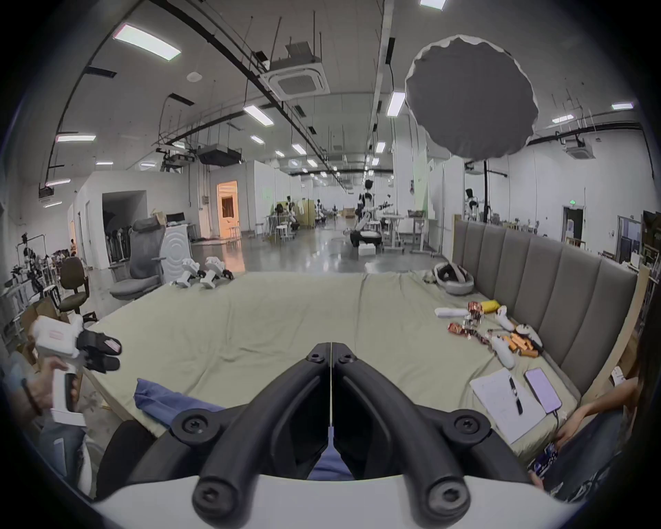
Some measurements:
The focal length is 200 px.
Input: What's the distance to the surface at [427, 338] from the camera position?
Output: Around 56 cm
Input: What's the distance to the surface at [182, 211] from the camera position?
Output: Around 598 cm
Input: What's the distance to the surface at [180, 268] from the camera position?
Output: Around 232 cm
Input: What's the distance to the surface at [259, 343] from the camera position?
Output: Around 57 cm
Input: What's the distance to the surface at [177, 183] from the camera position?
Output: Around 555 cm
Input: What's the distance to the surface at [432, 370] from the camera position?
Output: Around 43 cm
